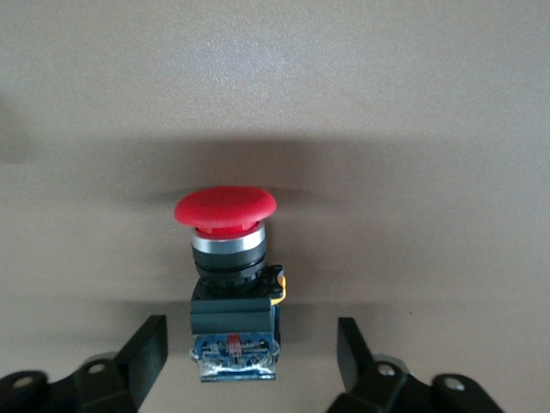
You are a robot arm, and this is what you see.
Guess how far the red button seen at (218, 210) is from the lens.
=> roughly 12.2 cm
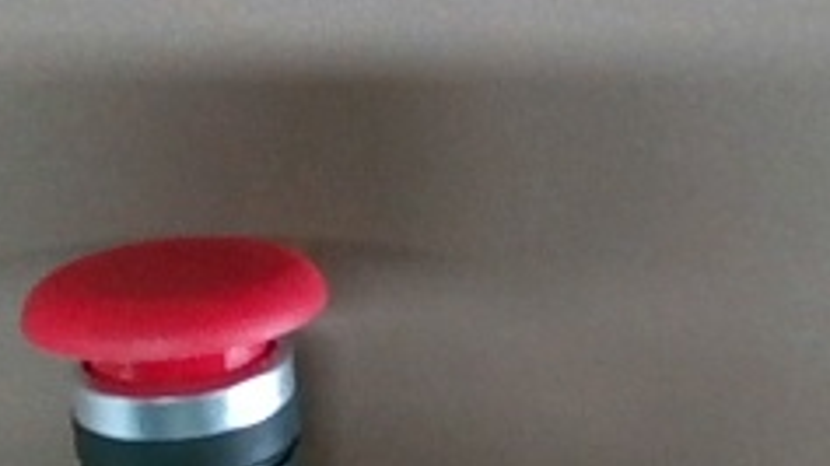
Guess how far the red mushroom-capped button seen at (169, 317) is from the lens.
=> roughly 16.6 cm
